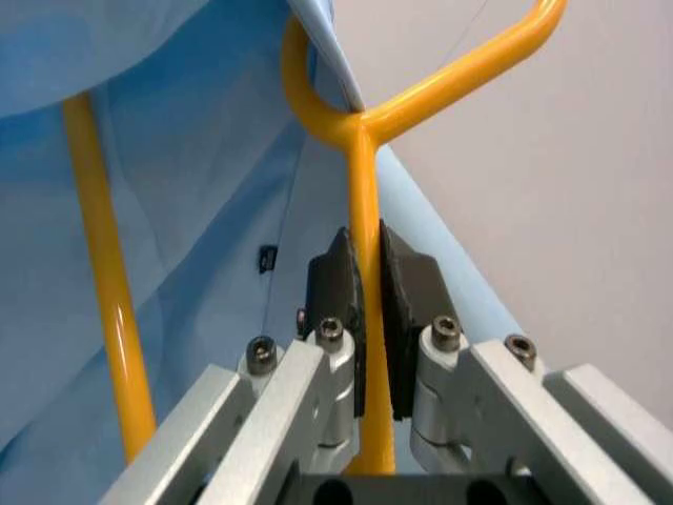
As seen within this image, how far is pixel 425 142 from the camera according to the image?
0.59 meters

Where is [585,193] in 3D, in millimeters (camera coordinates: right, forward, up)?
(365, 490, 67)

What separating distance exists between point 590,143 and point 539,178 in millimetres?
71

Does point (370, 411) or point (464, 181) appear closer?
point (370, 411)

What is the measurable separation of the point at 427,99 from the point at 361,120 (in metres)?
0.03

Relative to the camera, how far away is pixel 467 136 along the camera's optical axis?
0.56 meters

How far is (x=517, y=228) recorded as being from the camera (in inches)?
20.90

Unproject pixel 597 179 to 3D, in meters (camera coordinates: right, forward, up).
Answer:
(0.378, 0.483, 0.081)

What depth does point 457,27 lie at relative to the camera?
55.1cm

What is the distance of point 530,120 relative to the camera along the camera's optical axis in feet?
1.69

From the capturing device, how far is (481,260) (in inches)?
21.91

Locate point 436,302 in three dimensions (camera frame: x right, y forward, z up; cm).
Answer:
(3.0, 9.8, -1.0)

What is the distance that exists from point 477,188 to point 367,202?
0.49m

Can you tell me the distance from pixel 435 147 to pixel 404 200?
0.11m

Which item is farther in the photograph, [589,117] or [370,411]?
[589,117]

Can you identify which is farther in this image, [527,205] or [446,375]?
[527,205]

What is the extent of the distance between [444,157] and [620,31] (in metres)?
0.26

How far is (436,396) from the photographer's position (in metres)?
0.09

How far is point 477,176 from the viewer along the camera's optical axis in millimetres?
553

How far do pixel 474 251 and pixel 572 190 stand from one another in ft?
0.49

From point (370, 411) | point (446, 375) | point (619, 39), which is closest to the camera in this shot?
point (446, 375)

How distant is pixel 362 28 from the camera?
62.5 centimetres

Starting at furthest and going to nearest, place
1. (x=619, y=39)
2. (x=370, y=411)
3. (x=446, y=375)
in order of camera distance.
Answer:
(x=619, y=39), (x=370, y=411), (x=446, y=375)
